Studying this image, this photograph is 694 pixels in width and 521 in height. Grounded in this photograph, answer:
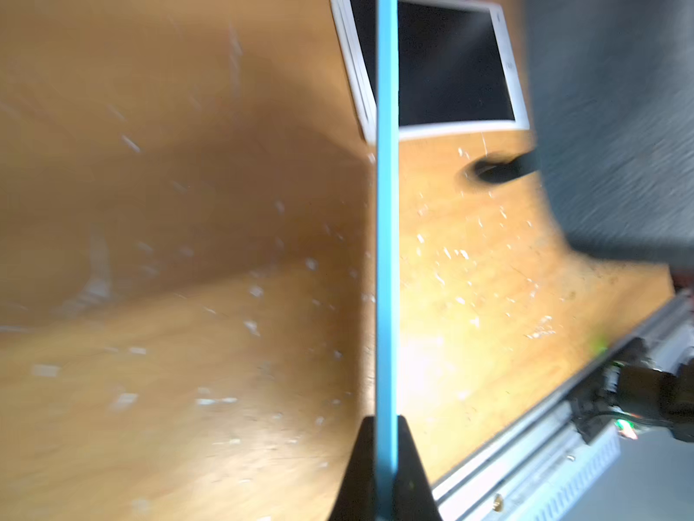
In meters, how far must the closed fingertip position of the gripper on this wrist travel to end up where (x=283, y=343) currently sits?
0.168

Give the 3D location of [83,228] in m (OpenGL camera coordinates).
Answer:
(-0.174, 0.020, -0.215)

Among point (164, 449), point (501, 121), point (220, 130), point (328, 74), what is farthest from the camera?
point (501, 121)

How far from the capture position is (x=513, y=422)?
33.3cm

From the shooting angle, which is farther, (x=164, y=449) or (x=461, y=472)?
(x=461, y=472)

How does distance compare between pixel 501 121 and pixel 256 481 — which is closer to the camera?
pixel 256 481

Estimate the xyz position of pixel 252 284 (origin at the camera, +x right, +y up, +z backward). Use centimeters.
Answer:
(-7.5, -1.8, -24.6)

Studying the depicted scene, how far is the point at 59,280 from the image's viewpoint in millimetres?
209

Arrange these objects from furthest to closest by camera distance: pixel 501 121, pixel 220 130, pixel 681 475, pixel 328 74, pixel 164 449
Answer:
1. pixel 681 475
2. pixel 501 121
3. pixel 328 74
4. pixel 220 130
5. pixel 164 449

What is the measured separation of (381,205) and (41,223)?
0.799 feet

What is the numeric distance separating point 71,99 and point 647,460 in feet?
2.666

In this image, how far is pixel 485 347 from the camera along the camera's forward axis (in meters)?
0.326

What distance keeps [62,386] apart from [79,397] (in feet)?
0.037

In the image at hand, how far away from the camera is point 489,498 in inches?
12.13

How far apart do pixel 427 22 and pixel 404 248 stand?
0.248 m

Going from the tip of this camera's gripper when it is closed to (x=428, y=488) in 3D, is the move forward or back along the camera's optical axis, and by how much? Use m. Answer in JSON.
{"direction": "back", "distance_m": 0.028}

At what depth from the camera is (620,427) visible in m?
0.379

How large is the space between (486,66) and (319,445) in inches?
17.45

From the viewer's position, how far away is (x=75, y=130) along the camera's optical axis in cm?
21.7

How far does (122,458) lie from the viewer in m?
0.211

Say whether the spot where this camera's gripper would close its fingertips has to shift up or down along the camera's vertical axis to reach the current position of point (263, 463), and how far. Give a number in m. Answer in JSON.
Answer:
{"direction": "down", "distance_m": 0.100}

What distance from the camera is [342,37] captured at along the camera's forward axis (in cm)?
28.9

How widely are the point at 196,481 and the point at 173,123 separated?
249 millimetres

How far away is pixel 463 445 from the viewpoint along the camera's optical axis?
30.5 cm

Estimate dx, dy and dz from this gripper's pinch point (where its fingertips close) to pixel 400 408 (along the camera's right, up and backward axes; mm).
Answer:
(43, -85, -188)

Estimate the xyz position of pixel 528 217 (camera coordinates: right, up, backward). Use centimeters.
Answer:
(24.5, 5.4, -37.0)

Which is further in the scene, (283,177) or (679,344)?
(679,344)
